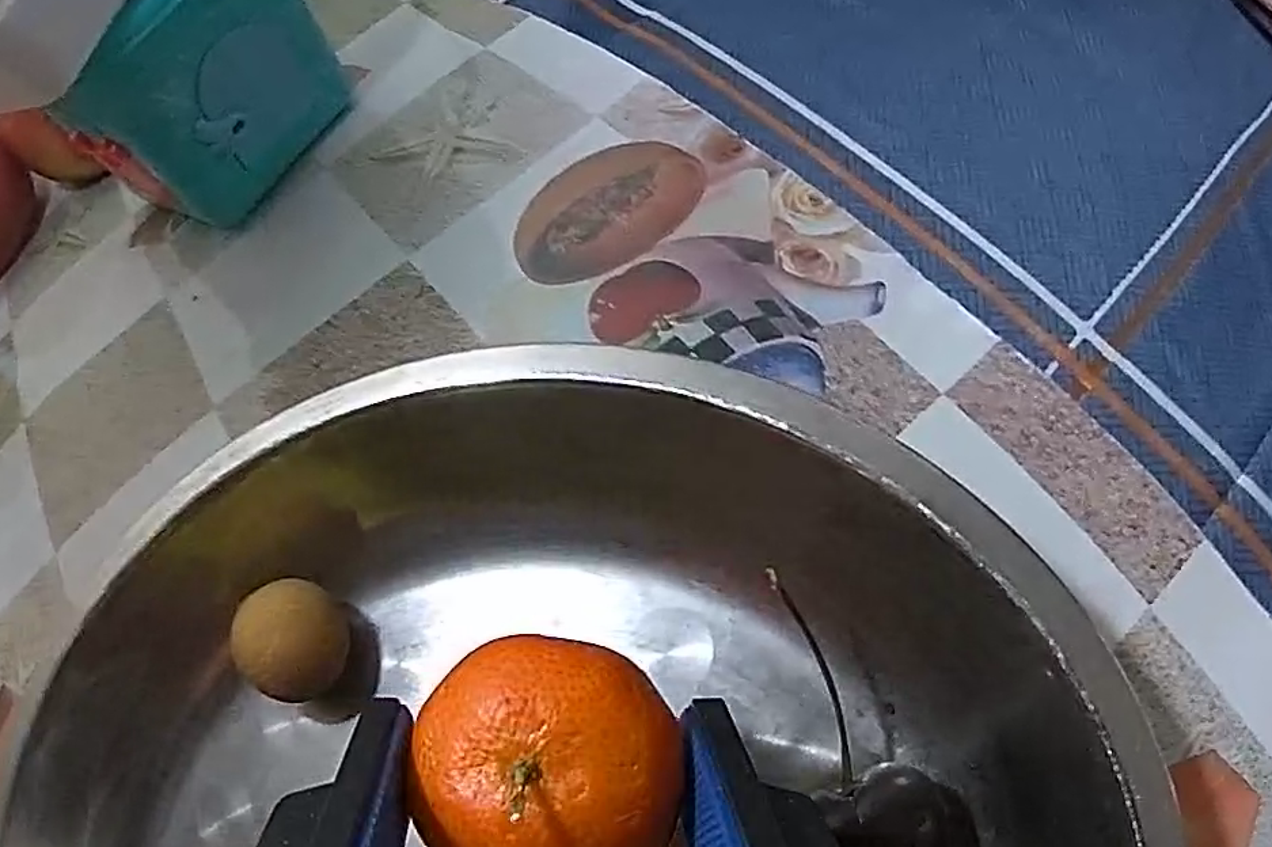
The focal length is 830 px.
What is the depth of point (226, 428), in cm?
20.8
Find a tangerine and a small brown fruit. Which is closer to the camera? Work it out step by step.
Tangerine: at (543, 797), depth ≈ 9.5 cm
Small brown fruit: at (287, 631), depth ≈ 15.7 cm
Compare the depths: 9.5 < 15.7
Closer: tangerine
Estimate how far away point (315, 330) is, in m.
0.212
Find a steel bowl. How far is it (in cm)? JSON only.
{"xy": [611, 497], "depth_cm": 15.4}
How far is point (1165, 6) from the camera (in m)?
0.173
